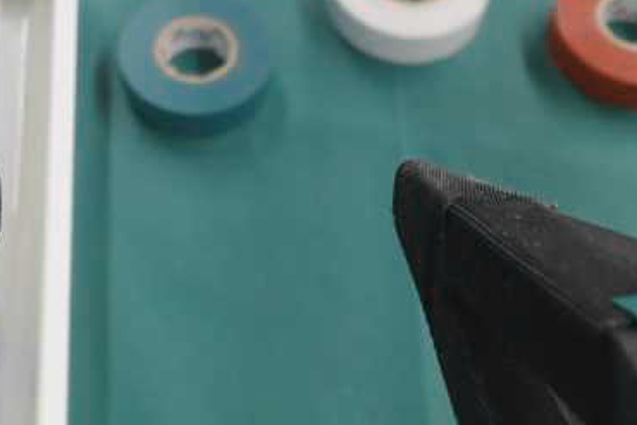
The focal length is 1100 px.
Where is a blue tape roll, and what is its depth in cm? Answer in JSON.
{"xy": [193, 59], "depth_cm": 50.8}
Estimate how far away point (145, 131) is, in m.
0.492
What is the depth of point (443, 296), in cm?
14.5
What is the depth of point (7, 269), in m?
0.453
